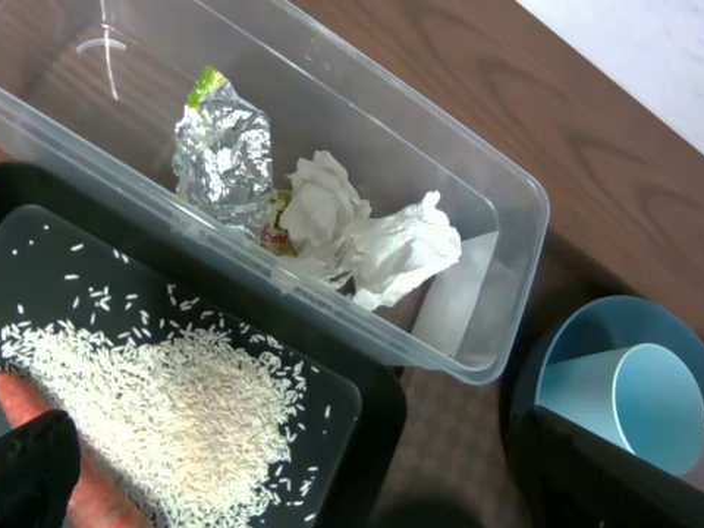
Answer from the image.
jaw tips to the black tray at (15, 206) forward along the approach axis: 0.185 metres.
the light-blue cup sideways correction: Right by 0.186 metres.
the foil wrapper ahead of fingertips along the gripper's pointing direction: 0.221 metres.
gripper lateral delta to the foil wrapper: Left by 0.040 metres.
left or right from the fingertips to the black tray at (15, 206): Left.
